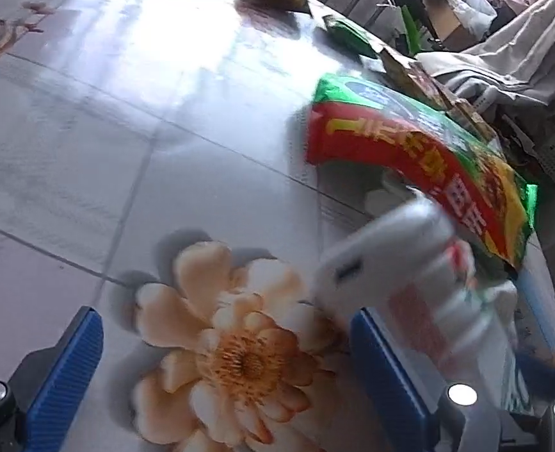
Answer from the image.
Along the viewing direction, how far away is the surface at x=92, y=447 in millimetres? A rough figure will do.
Roughly 102 mm.
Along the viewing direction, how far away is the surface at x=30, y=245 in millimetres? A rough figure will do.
Roughly 126 mm.
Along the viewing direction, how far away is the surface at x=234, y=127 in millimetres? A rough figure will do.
Roughly 231 mm.
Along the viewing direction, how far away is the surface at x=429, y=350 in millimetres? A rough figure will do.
Roughly 139 mm.
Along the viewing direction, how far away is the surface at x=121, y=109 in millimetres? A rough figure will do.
Roughly 189 mm.
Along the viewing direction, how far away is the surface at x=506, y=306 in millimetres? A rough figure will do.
Roughly 237 mm.
